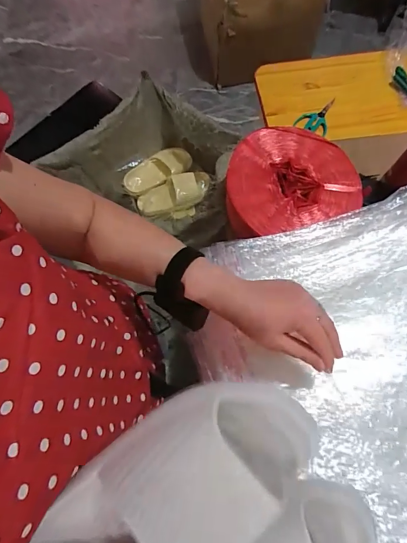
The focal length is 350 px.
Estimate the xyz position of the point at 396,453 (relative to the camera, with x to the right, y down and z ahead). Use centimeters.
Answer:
(22.1, 20.5, 40.8)

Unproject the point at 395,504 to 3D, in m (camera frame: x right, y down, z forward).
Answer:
(0.208, 0.247, 0.390)

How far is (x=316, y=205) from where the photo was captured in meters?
0.673

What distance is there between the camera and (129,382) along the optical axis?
42.8 centimetres

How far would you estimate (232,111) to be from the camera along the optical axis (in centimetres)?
170.0

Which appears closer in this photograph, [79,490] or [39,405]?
[39,405]

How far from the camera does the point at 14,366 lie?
0.252 meters

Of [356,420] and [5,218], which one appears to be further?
[356,420]

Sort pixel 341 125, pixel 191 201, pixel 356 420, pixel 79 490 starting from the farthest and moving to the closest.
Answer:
pixel 191 201
pixel 341 125
pixel 356 420
pixel 79 490

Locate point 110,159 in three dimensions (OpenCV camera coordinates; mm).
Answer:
(-272, -337, 1007)

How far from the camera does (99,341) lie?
35.2 centimetres

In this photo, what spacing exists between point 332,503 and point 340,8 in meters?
2.493

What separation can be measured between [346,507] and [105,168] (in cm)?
97.0

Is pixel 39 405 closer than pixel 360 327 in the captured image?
Yes

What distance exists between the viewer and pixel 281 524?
0.281 metres

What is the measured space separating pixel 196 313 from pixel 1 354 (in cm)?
24.4

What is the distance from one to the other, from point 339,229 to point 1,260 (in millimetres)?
429

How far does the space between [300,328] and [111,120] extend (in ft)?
2.705

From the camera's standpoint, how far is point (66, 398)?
11.91 inches

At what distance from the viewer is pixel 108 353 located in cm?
38.2

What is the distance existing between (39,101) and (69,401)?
2056 mm

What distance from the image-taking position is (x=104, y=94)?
1.223m

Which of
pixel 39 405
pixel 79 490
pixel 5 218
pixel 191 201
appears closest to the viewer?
pixel 5 218
